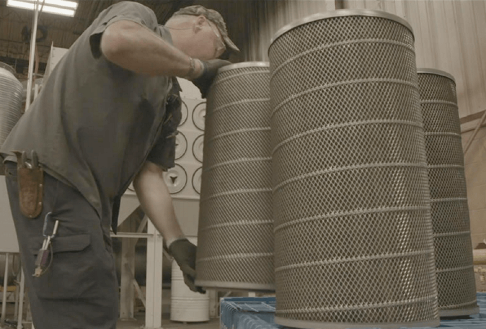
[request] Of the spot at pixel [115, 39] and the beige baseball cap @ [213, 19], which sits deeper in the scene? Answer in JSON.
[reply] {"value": "beige baseball cap @ [213, 19]"}
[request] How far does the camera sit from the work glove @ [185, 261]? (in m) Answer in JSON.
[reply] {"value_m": 2.09}
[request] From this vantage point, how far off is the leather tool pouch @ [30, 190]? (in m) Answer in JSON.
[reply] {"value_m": 1.88}
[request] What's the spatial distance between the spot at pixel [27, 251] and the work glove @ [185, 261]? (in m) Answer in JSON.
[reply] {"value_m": 0.45}
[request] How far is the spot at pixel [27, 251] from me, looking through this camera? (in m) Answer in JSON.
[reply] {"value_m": 1.91}
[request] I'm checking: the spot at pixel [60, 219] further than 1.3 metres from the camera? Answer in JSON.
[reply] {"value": true}
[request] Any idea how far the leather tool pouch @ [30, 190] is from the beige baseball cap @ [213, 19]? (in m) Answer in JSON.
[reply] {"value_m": 0.74}
